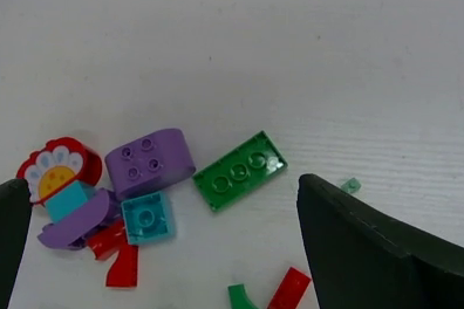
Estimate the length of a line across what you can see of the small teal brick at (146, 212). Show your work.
Real size ~ 3.3 cm
Edge pixels: (143, 196), (152, 241)
Apparent size = sqrt((152 - 143)**2 + (241 - 196)**2) = 46 px
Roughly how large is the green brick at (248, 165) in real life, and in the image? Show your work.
Real size ~ 6.5 cm
Edge pixels: (202, 196), (276, 148)
Apparent size = sqrt((276 - 202)**2 + (196 - 148)**2) = 88 px
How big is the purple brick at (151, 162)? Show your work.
Real size ~ 5.9 cm
Edge pixels: (111, 177), (188, 149)
Apparent size = sqrt((188 - 111)**2 + (177 - 149)**2) = 82 px
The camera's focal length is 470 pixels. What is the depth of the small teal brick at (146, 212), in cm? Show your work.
Depth = focal length * real size / apparent size = 470 * 3.3 / 46 = 33.7 cm
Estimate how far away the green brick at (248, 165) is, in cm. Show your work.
Depth = focal length * real size / apparent size = 470 * 6.5 / 88 = 34.7 cm
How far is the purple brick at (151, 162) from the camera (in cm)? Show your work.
Depth = focal length * real size / apparent size = 470 * 5.9 / 82 = 33.8 cm
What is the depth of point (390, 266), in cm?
8.3
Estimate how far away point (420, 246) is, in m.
0.086
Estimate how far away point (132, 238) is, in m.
0.335
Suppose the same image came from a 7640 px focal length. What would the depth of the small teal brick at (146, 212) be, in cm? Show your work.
Depth = focal length * real size / apparent size = 7640 * 3.3 / 46 = 548.1 cm
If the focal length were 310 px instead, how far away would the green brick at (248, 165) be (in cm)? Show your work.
Depth = focal length * real size / apparent size = 310 * 6.5 / 88 = 22.9 cm
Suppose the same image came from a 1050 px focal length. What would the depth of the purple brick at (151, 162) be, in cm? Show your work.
Depth = focal length * real size / apparent size = 1050 * 5.9 / 82 = 75.5 cm
